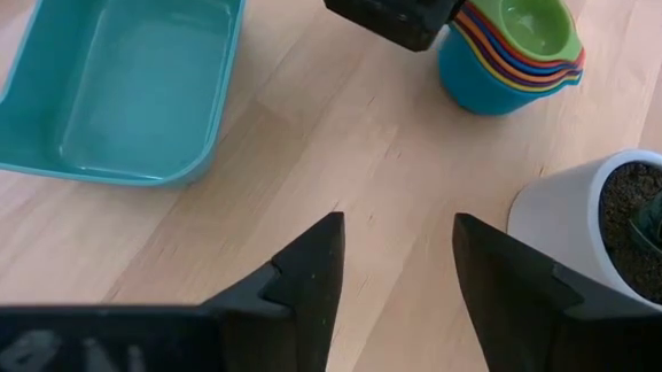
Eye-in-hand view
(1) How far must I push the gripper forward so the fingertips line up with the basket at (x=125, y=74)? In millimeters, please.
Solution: Along where the gripper points, the separation between its tips and the basket at (x=125, y=74) is 133 millimeters.
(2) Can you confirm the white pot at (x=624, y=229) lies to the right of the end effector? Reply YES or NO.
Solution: YES
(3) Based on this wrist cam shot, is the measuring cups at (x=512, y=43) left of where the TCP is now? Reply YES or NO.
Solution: NO
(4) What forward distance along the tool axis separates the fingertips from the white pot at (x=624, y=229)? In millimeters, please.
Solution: Along the gripper's pointing direction, the white pot at (x=624, y=229) lies ahead of the fingertips by 87 millimeters.
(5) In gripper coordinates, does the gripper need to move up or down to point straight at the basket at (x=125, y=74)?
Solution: For pointing at the basket at (x=125, y=74), the required vertical shift in the gripper's frame is up.
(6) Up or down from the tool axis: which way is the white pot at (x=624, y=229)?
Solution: For pointing at the white pot at (x=624, y=229), the required vertical shift in gripper coordinates is down.
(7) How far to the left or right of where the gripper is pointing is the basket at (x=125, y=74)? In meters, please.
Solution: Relative to the jaws, the side-to-side position of the basket at (x=125, y=74) is 0.156 meters left.
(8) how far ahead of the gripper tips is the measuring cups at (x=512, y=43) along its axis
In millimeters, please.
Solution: For the fingertips to be even with the measuring cups at (x=512, y=43), the arm must advance 139 millimeters.
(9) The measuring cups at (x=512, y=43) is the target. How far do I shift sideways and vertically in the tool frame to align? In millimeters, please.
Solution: To line the gripper up with the measuring cups at (x=512, y=43) in its own frame, it should move 80 millimeters right and 47 millimeters up.
